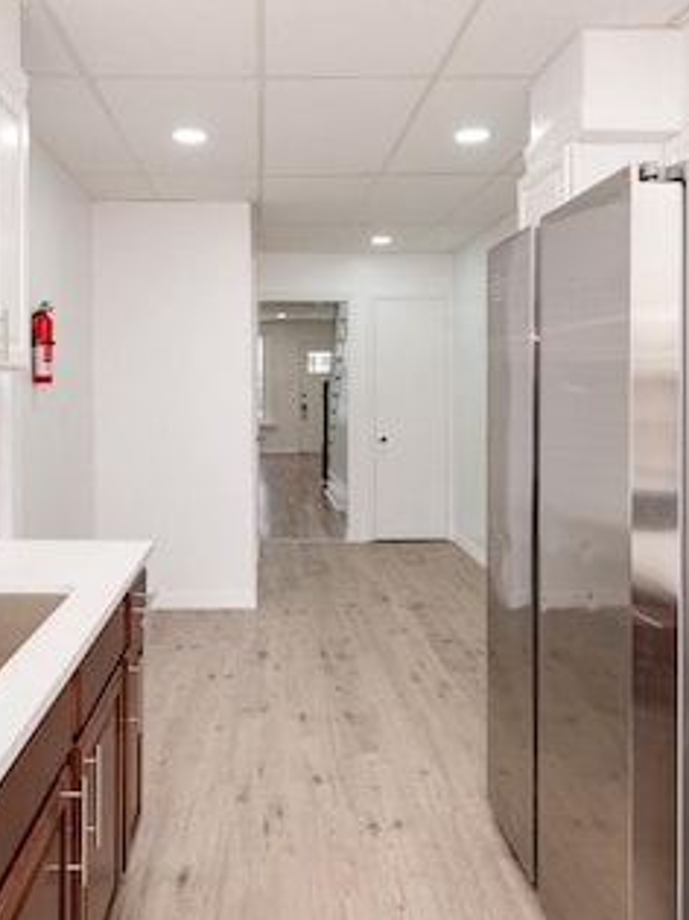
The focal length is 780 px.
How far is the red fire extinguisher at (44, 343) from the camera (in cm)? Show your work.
Edge pixels: (42, 301), (44, 385)
Actual size: about 35.0 cm
Size in pixels = sqrt((44 - 42)^2 + (385 - 301)^2) = 84 px
Distance = focal length * actual size / size in pixels = 780 * 35.0 / 84 = 325.0 cm
